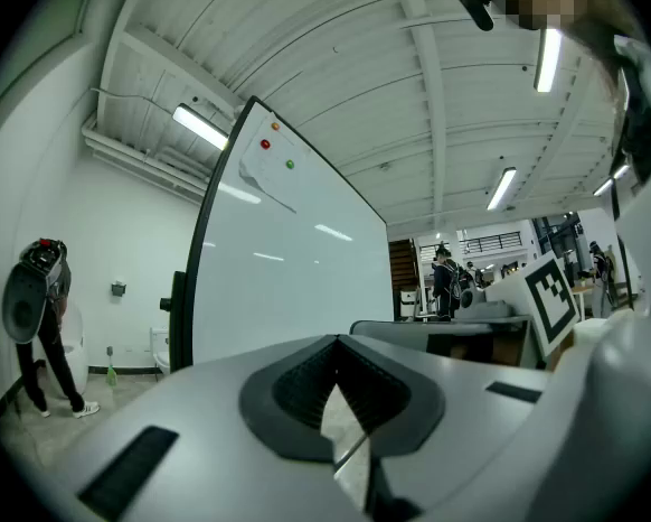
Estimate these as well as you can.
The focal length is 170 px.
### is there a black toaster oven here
no

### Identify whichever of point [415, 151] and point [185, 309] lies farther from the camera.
point [415, 151]

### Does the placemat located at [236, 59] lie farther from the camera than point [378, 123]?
no placemat visible

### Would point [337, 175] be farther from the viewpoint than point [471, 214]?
no

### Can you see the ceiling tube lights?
yes

